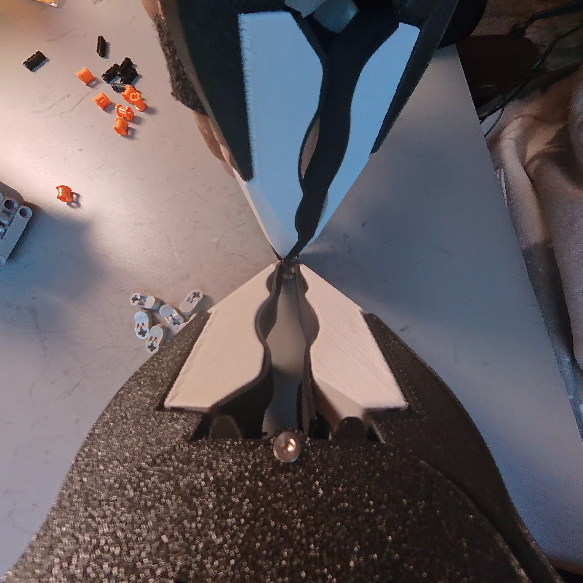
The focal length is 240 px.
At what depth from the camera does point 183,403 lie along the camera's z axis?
0.064 m

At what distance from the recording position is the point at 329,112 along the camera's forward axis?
94 millimetres

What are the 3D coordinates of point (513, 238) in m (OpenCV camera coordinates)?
(0.150, -0.036, 0.166)

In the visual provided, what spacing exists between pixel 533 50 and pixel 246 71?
1.562 ft

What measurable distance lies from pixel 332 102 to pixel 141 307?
143 millimetres

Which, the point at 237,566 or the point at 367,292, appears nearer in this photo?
the point at 237,566

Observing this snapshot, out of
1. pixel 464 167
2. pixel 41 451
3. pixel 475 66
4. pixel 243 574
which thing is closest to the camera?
pixel 243 574

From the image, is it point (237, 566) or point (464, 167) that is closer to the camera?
point (237, 566)

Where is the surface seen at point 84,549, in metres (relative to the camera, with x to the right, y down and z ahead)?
(-0.033, 0.041, 0.039)

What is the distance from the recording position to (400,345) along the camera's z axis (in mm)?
83

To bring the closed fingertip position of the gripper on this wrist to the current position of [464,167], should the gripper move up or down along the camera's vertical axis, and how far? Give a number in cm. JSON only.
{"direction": "up", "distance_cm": 7.5}

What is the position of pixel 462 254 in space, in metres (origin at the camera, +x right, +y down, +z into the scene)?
(0.113, -0.024, 0.162)

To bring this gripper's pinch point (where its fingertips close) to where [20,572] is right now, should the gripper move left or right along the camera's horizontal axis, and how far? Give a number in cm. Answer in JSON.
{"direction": "left", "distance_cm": 4.4}

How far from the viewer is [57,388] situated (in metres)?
0.135

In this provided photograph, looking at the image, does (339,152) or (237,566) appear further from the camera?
(339,152)

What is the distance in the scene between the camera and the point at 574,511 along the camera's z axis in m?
0.133

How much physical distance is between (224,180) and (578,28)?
2115 millimetres

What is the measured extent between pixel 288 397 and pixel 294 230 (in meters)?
0.093

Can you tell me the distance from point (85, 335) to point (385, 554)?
0.170 metres

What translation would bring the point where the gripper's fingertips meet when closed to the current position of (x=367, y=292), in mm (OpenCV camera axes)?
(48, 15, 2)

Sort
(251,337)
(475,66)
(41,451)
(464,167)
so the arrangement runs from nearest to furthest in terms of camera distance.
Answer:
(251,337)
(41,451)
(464,167)
(475,66)

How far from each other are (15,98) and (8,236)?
0.112m

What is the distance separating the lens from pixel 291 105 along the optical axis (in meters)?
0.074

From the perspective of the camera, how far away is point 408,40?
79 millimetres

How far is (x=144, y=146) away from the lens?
0.554ft

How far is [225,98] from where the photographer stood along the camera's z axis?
6.4 centimetres

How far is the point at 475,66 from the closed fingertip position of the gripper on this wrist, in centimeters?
36.0
